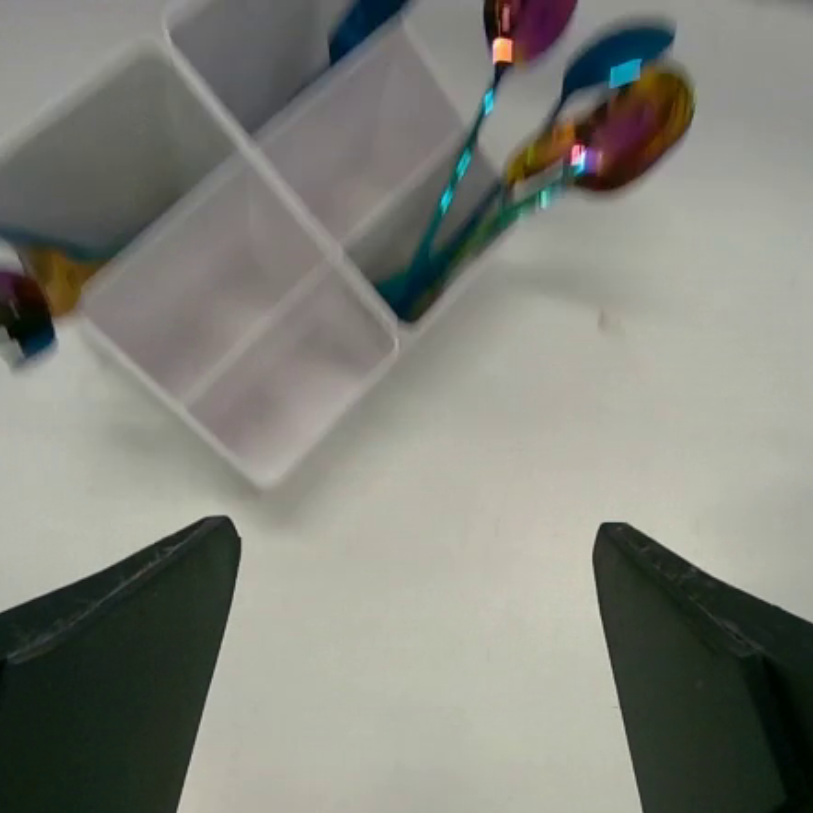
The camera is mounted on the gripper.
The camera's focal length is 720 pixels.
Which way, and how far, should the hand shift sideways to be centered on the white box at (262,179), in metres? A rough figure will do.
That's 0.07 m to the left.
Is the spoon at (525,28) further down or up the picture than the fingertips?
The spoon at (525,28) is further up in the picture.
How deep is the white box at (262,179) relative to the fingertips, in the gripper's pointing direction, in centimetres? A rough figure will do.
I'd say 19 cm.
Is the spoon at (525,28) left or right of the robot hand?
Pretty sure it's right.
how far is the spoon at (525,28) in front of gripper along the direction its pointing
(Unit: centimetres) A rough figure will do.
Around 25 cm forward.
